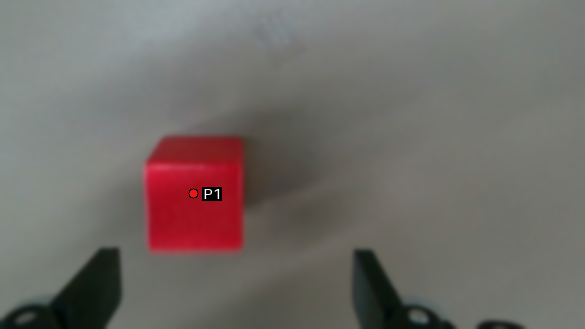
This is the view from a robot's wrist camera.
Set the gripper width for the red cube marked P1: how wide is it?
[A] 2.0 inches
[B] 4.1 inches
A
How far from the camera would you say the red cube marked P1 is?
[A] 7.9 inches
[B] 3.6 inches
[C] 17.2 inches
A
